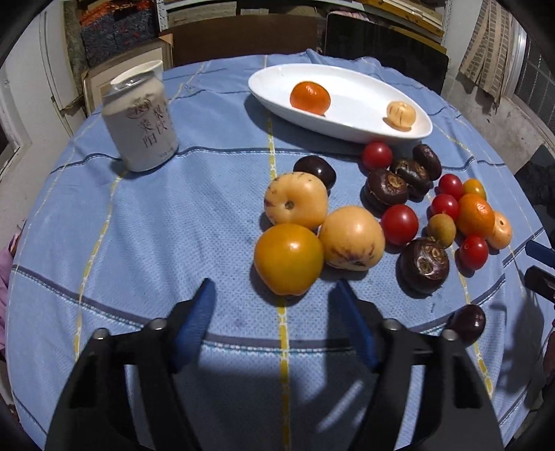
If a marble started at the blue checked cloth seen at (114, 246) and rolled straight toward the left edge of the photo, would it cross the photo's centre line? no
A robot reported the mandarin seen at (309, 96) as the more distant object compared with the yellow tomato seen at (288, 251). Was that report accurate? yes
